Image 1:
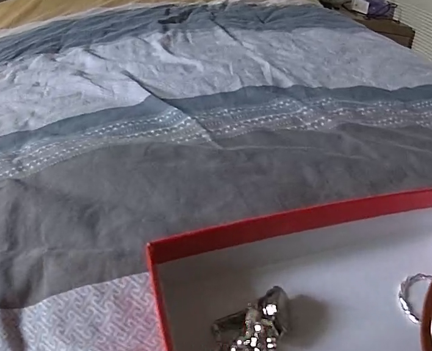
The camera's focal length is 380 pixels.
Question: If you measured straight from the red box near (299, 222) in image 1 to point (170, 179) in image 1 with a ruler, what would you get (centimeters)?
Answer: 12.2

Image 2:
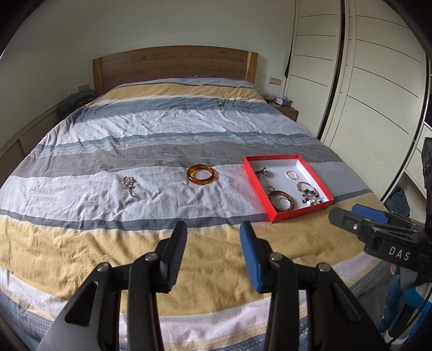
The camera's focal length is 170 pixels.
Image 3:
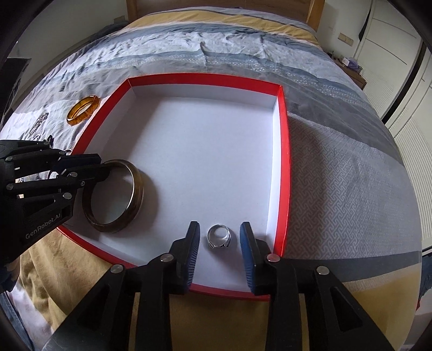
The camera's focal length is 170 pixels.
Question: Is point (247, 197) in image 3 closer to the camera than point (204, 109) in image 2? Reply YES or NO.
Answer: YES.

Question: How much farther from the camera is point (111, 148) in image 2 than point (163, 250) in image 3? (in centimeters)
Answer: 40.8

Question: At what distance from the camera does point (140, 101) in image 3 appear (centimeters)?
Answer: 20.0

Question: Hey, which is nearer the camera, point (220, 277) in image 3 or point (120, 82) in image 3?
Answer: point (220, 277) in image 3

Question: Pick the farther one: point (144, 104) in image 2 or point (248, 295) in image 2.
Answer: point (144, 104) in image 2

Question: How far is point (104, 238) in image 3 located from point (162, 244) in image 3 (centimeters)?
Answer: 5.9

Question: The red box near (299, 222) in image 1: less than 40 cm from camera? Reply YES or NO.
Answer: YES.

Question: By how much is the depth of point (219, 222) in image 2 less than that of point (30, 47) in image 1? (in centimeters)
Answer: 36.9

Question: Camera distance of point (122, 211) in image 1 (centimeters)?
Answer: 25.9

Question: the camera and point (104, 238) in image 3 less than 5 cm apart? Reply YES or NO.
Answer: NO.

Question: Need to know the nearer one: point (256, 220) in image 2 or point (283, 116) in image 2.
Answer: point (256, 220) in image 2

